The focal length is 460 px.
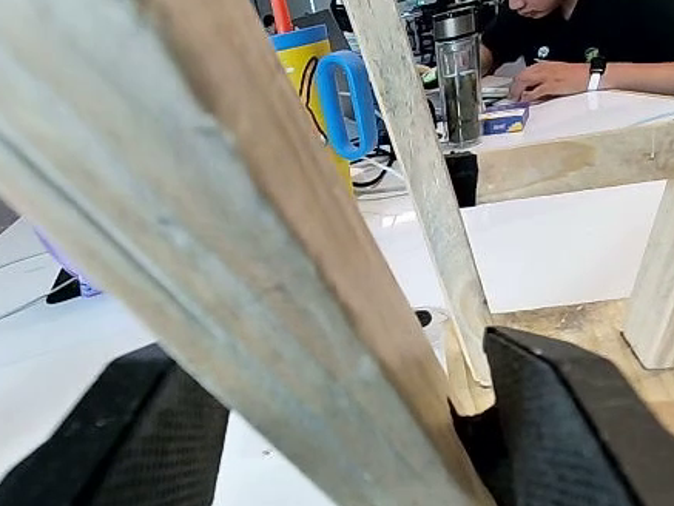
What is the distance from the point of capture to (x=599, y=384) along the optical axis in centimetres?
6.3

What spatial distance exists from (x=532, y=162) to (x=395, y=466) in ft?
0.557

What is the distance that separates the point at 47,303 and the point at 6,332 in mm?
53

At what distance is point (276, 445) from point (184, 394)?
16mm

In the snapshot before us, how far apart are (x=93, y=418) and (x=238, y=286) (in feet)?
0.084

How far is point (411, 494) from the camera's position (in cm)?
7.5

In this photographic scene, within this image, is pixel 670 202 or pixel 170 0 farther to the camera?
pixel 670 202

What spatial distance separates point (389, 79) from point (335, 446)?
16.5 centimetres

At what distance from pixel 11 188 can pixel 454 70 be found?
2.398 ft

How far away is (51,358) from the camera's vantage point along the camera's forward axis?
0.399 metres

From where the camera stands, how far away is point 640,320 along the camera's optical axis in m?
0.233

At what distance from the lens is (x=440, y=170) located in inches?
8.19

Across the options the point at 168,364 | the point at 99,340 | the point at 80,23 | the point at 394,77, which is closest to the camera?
the point at 80,23

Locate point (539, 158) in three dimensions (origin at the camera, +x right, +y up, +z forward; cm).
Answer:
(8.7, 4.0, 20.4)

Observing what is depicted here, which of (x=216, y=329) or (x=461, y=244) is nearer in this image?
(x=216, y=329)

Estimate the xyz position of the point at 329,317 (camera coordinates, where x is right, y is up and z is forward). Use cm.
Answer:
(-0.1, -0.8, 6.0)

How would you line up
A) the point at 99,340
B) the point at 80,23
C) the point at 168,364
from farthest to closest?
the point at 99,340, the point at 168,364, the point at 80,23

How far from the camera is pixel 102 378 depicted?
68mm

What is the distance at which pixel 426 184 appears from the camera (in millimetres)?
211

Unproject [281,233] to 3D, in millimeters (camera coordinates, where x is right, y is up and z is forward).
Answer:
(-7, 2, 59)

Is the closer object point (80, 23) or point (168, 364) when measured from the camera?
point (80, 23)

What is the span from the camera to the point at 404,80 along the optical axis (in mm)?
198

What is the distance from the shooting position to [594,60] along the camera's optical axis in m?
0.888
